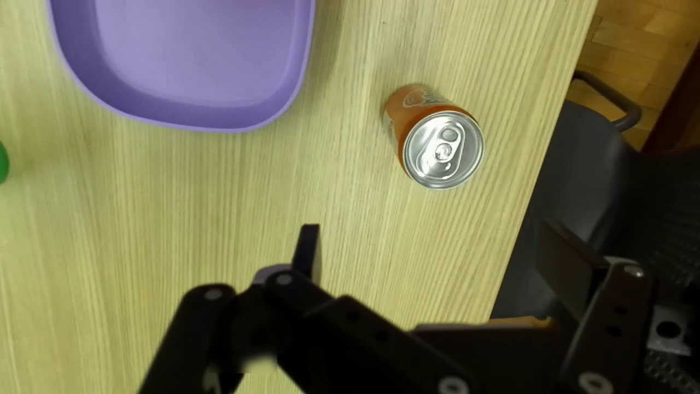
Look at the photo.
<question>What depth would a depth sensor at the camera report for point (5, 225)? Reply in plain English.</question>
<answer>That's 0.377 metres.</answer>
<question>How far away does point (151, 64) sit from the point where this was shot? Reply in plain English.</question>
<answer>It's 0.323 metres away.</answer>
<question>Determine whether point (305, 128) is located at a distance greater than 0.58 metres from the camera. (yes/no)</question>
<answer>no</answer>
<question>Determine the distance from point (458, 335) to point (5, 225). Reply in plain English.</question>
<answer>Approximately 0.450 metres.</answer>
